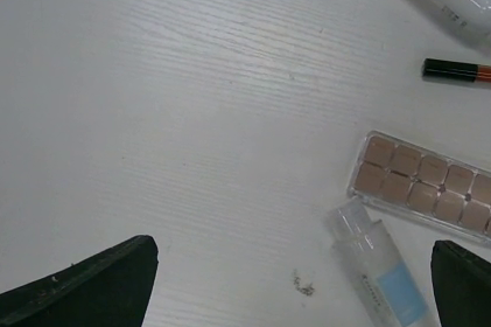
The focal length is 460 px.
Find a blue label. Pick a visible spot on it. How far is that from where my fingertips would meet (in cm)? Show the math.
Where the fingertips would meet: pixel (291, 247), depth ~ 14.9 cm
Blue label: pixel (399, 287), depth ~ 30.6 cm
Forward = object depth - fingertip depth = 30.6 - 14.9 = 15.7 cm
Right of the fingertips ~ 6.7 cm
Down from the fingertips ~ 4.5 cm
Distance = sqrt(forward**2 + right**2 + down**2) = sqrt(15.7**2 + 6.7**2 + 4.5**2) = 17.7 cm
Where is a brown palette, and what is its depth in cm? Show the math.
Pixel: (404, 179)
Edges: (427, 221), (450, 158)
Size in the image = sqrt((450 - 427)**2 + (221 - 158)**2) = 67 px
True size ~ 5.0 cm
Depth = focal length * true size / size in the image = 460 * 5.0 / 67 = 34.3 cm
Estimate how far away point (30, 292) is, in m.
0.096
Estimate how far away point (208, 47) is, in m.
0.335
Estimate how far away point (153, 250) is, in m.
0.152
